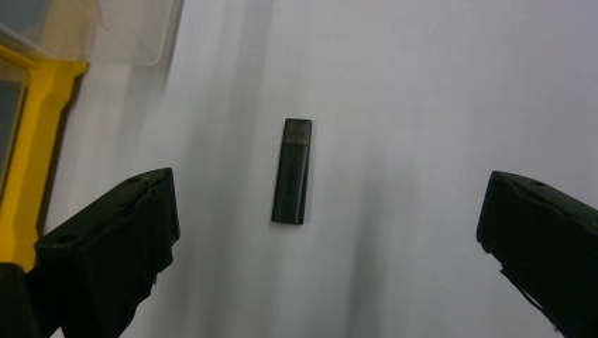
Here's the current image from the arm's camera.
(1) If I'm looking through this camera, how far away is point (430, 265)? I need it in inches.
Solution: 6.4 in
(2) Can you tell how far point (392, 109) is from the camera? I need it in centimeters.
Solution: 18.0 cm
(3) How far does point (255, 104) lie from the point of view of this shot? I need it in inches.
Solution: 7.6 in
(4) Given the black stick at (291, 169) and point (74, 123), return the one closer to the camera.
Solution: The black stick at (291, 169)
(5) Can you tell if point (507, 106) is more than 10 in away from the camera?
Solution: Nope
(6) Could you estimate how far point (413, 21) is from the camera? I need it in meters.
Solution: 0.187 m
